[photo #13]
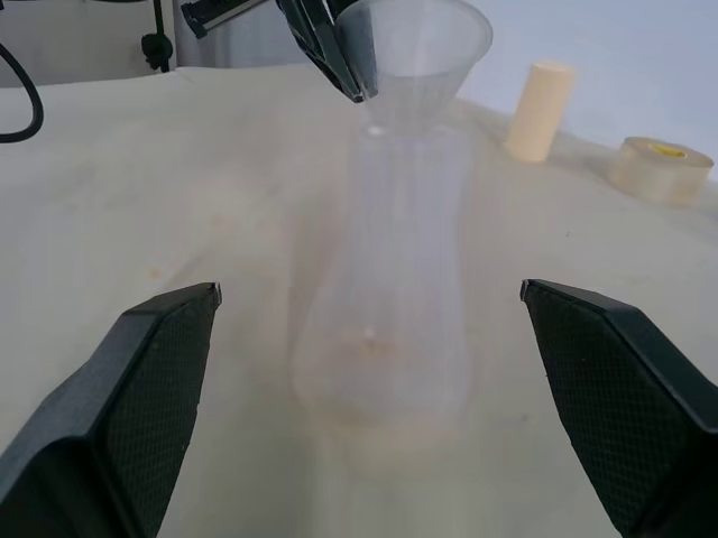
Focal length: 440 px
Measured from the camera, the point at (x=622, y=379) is 0.07 meters away.
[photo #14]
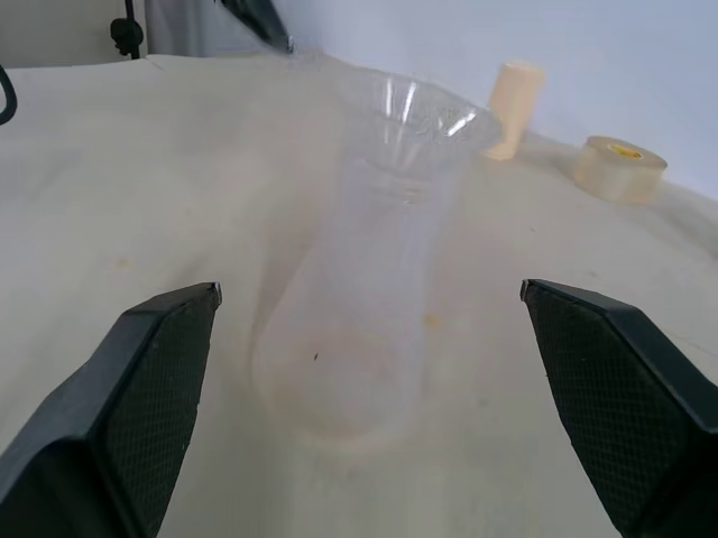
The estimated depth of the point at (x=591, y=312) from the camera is 0.08 meters.
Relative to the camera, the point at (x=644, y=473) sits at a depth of 0.06 meters.
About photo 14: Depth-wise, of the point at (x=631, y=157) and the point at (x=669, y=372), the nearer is the point at (x=669, y=372).
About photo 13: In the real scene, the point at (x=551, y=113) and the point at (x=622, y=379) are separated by 0.56 meters, point to point.
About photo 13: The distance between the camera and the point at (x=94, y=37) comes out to 0.91 meters.
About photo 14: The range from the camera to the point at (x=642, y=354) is 0.07 meters.
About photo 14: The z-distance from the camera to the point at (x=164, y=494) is 0.07 meters.
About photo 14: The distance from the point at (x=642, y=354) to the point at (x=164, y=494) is 0.08 meters.
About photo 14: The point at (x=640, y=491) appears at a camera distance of 0.06 meters.
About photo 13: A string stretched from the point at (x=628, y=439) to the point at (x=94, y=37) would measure 1.13 meters.
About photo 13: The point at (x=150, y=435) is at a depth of 0.07 meters.
